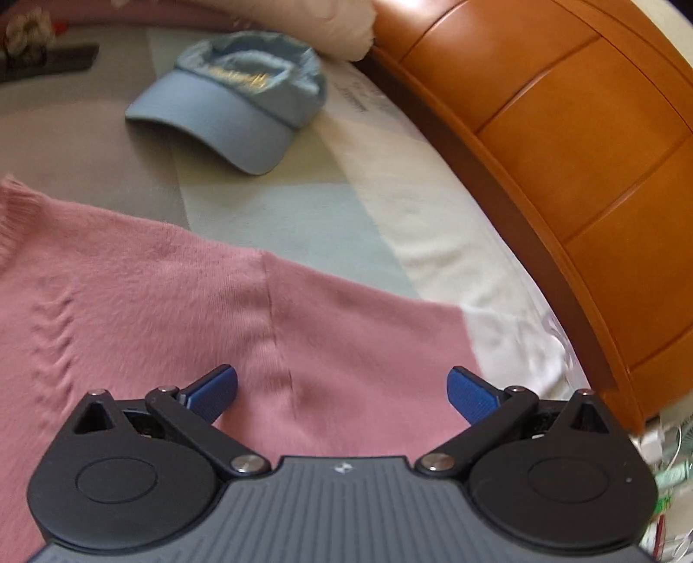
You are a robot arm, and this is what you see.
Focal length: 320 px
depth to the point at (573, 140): 39.2cm
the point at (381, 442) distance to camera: 16.3cm
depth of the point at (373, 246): 27.2cm
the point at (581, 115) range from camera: 37.3cm
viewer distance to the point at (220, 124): 20.8cm
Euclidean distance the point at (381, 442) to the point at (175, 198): 19.7cm
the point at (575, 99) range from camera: 37.2cm
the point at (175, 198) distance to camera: 18.7cm
